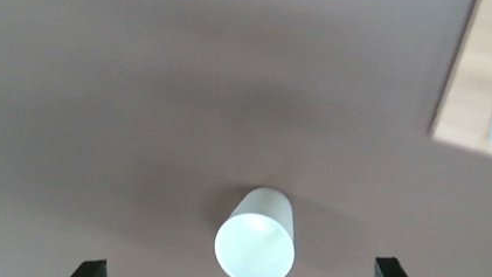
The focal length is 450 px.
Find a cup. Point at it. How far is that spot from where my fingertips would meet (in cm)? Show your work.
Where the fingertips would meet: pixel (241, 265), depth ≈ 16.4 cm
Cup: pixel (254, 242), depth ≈ 43.1 cm
Forward = object depth − fingertip depth = 43.1 − 16.4 = 26.7 cm
Right of the fingertips ≈ -0.6 cm
Down from the fingertips ≈ 7.5 cm
Total distance = √(forward² + right² + down²) = √(26.7² + (-0.6)² + 7.5²) = 27.7 cm
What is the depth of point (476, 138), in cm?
44.0
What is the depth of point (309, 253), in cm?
51.0
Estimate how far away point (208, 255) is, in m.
0.529
